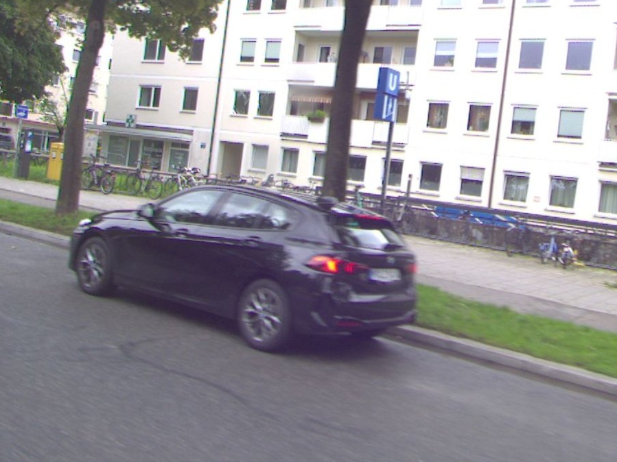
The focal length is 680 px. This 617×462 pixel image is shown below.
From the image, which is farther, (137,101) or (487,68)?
(137,101)

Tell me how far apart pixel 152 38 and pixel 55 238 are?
5688 mm

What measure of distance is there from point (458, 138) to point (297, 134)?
31.7ft

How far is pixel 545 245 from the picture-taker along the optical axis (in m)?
15.6

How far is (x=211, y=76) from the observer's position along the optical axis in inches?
1634

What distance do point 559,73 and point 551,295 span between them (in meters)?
20.6

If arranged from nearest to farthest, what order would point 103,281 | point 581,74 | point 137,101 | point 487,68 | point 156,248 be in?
1. point 156,248
2. point 103,281
3. point 581,74
4. point 487,68
5. point 137,101

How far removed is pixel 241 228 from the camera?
716 cm

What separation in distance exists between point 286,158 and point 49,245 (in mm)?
26760

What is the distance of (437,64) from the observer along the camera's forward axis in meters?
33.8

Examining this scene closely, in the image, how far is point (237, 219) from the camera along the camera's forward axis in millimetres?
7274

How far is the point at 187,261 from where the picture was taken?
7.06m

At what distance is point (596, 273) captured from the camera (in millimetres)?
14747

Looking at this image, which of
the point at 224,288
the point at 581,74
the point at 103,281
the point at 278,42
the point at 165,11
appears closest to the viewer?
the point at 224,288

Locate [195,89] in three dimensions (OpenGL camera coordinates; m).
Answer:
(-6.72, 8.37, -42.42)

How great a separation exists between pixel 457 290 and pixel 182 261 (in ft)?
16.3

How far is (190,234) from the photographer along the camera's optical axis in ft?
23.2

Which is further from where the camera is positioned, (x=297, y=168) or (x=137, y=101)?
(x=137, y=101)

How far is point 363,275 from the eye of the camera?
6324 millimetres

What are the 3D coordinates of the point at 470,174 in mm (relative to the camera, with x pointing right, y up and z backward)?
(7625, 2577, -31181)

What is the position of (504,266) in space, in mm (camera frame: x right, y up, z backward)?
(4182, -743, -14132)

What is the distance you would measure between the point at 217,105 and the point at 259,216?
35275 mm

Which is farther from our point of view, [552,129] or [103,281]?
[552,129]
